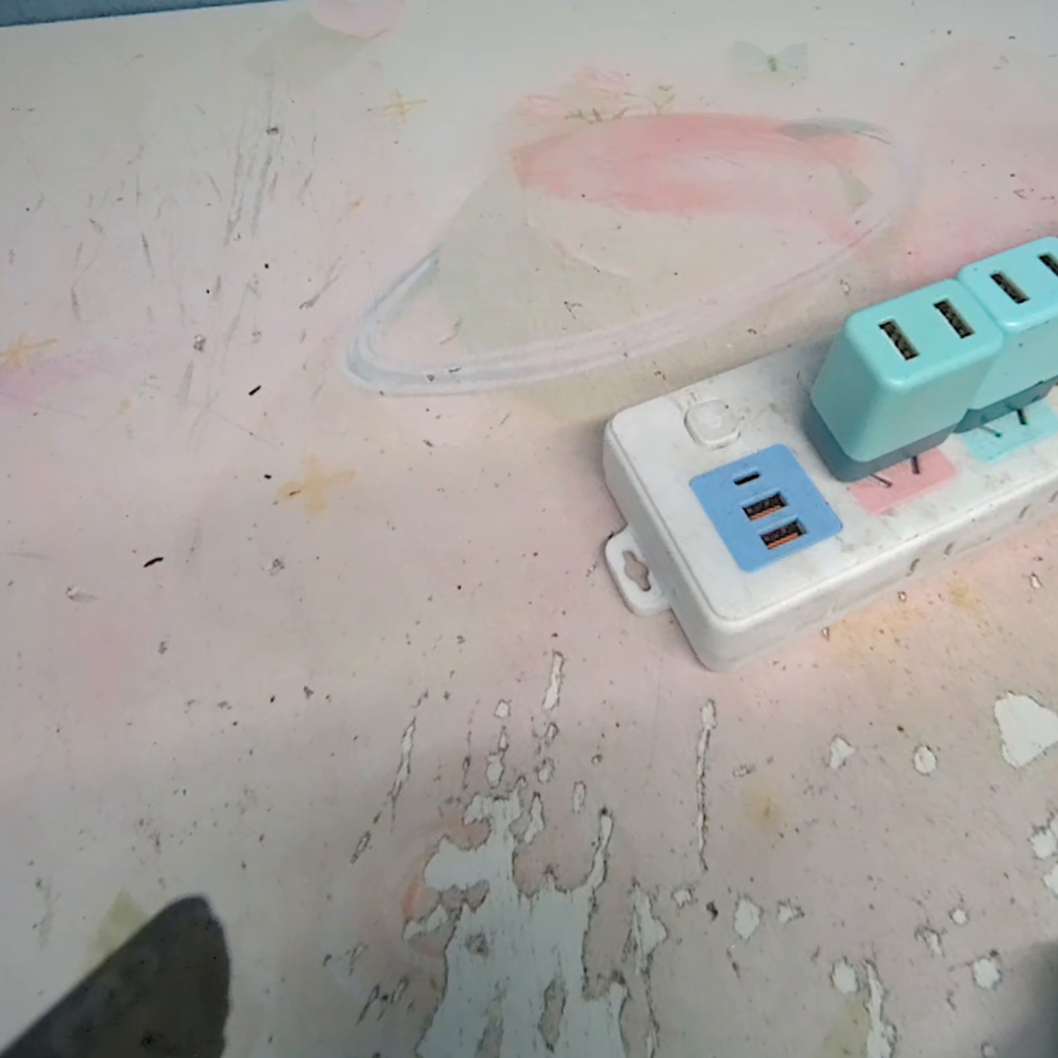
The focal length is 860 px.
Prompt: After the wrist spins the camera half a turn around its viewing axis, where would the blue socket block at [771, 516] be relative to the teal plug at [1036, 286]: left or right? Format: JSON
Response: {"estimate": "right"}

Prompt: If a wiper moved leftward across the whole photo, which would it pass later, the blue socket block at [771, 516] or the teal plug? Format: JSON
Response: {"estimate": "the blue socket block"}

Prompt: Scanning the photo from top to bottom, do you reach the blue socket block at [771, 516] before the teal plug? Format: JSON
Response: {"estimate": "no"}

